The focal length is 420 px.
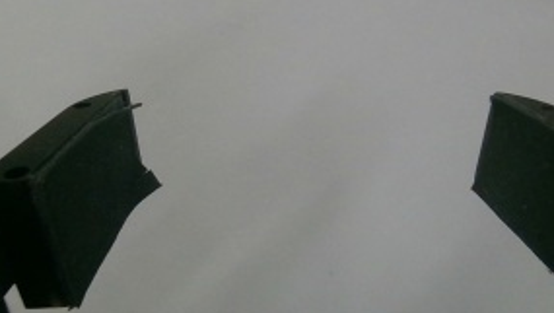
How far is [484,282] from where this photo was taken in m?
0.18

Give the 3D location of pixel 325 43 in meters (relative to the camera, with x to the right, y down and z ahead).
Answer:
(0.026, -0.061, 0.226)

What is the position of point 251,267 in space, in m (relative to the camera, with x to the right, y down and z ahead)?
(-0.011, 0.047, 0.179)

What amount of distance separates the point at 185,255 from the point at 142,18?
0.421ft

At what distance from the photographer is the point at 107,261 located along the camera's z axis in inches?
6.93

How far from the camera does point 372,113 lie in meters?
0.21

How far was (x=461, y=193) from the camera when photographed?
0.649 feet

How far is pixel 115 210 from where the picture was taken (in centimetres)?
9.1

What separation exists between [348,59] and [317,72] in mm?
20

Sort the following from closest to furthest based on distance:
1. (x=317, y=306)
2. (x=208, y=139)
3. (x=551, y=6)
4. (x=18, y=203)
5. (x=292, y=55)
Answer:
(x=18, y=203), (x=317, y=306), (x=208, y=139), (x=292, y=55), (x=551, y=6)

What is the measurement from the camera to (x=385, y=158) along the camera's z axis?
20.2 cm

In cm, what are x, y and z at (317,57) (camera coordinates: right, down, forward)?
(2.2, -5.2, 22.2)

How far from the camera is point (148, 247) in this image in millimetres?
179

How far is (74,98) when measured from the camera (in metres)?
0.20

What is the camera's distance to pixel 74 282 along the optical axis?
0.08 meters

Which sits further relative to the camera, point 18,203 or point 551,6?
point 551,6

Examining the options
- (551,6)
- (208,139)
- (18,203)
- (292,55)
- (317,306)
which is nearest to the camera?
(18,203)

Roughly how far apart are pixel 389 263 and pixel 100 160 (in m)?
0.14

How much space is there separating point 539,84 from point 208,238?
19.2 cm

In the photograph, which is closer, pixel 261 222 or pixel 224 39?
pixel 261 222

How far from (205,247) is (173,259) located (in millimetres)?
14

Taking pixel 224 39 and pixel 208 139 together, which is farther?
pixel 224 39

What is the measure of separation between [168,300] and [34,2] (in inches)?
6.78
